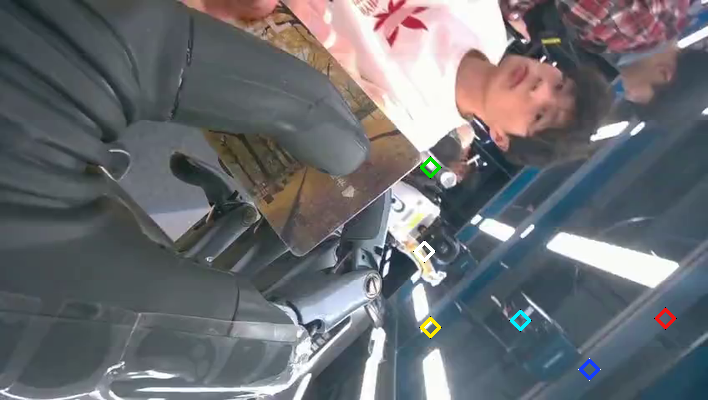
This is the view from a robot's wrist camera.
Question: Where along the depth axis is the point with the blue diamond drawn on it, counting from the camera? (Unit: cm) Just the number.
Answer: 201

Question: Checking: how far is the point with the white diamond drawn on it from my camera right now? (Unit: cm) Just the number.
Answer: 204

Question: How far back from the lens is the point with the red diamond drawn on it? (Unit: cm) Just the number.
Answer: 202

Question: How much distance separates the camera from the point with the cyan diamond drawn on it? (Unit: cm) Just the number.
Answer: 200

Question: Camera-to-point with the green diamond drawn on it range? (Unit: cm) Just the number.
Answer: 199

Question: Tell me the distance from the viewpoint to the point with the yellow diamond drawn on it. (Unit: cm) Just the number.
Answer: 469

